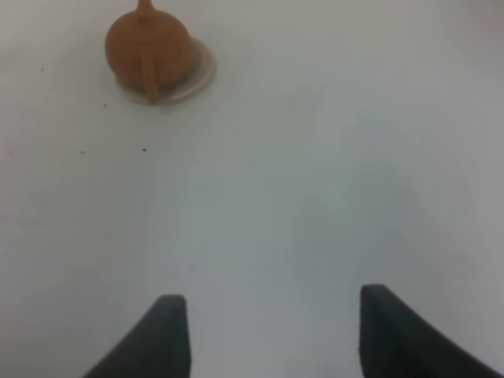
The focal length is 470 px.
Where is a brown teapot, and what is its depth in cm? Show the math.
Location: (147, 42)
Opposite edges: (120, 80), (178, 21)
Span in the image = √((178 - 120)² + (80 - 21)²) = 83 px
True span ≈ 8.7 cm
Distance from the camera = focal length · true span / span in the image = 470 · 8.7 / 83 = 49.3 cm
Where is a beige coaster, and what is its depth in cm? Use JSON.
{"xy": [205, 66], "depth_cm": 53.4}
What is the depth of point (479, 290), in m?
0.350
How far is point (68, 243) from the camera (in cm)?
41.3
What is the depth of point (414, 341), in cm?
8.8
